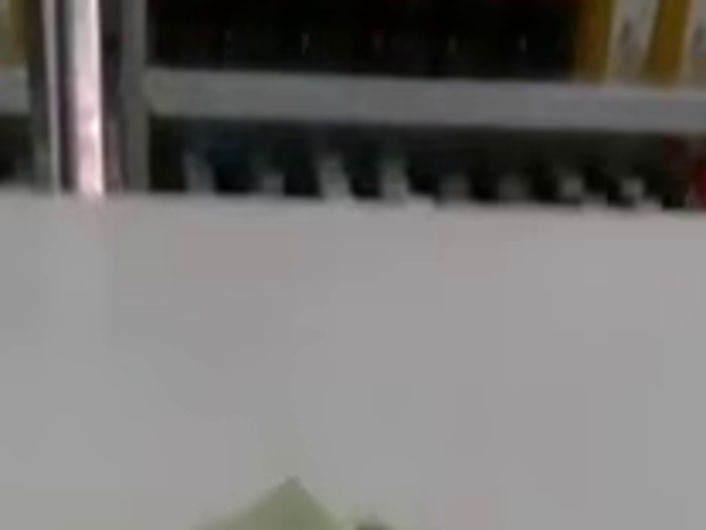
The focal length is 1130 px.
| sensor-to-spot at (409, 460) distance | 38.8 centimetres |
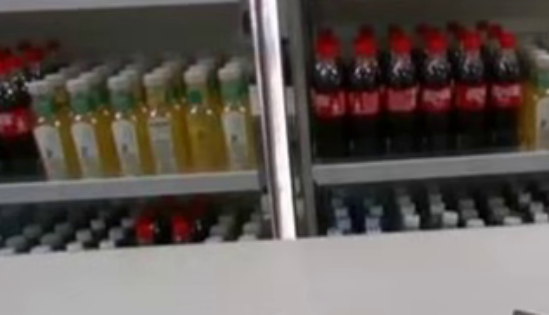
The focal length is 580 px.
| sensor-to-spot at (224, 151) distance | 120.1 centimetres |
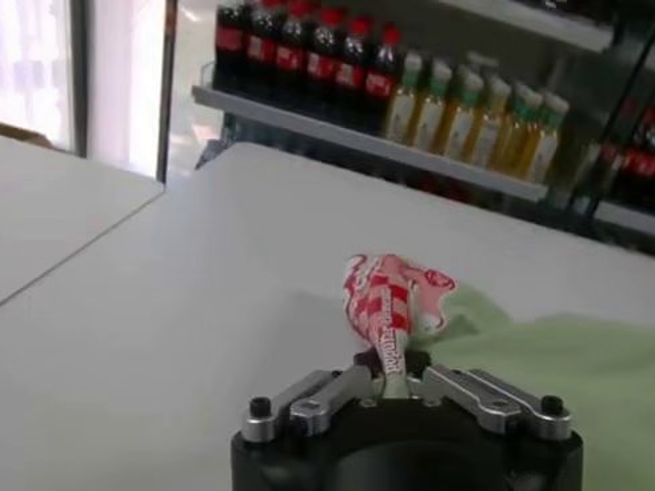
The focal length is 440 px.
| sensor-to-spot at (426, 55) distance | 127.1 centimetres |
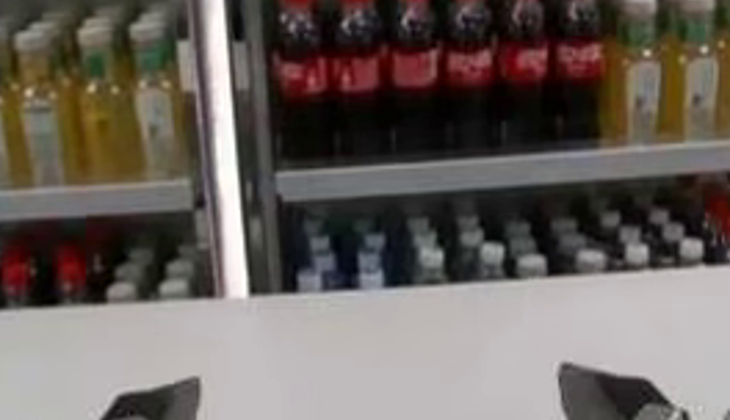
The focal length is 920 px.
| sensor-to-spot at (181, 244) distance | 139.4 centimetres |
